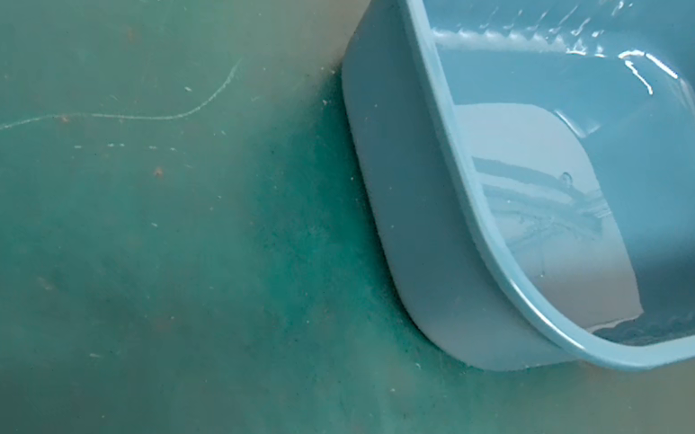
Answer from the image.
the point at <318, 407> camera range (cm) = 18.7
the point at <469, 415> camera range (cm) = 21.2
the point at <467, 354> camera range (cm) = 20.7
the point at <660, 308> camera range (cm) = 27.3
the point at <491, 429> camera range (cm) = 21.4
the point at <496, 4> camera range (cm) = 28.1
